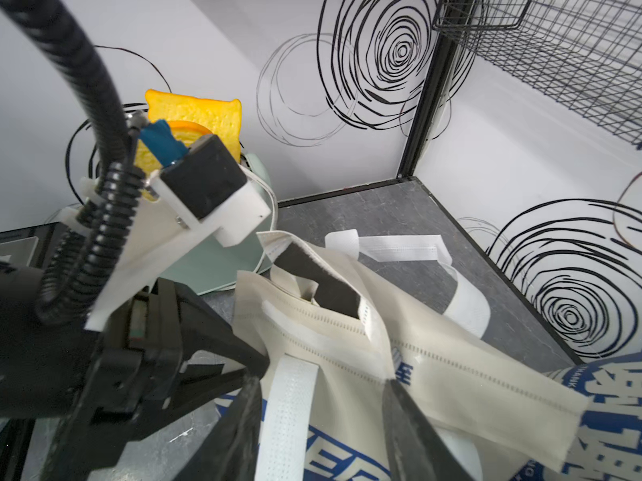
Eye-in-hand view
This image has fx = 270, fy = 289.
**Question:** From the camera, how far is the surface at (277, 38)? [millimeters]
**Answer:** 429 mm

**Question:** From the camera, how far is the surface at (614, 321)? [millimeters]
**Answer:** 386 mm

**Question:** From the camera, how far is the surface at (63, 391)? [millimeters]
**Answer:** 110 mm

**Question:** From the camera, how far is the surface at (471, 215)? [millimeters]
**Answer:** 571 mm

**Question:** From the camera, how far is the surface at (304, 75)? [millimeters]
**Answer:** 480 mm

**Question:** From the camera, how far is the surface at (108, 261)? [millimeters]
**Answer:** 89 mm

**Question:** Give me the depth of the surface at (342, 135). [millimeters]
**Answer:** 588 mm

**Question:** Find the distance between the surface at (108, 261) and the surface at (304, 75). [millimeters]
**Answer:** 485 mm

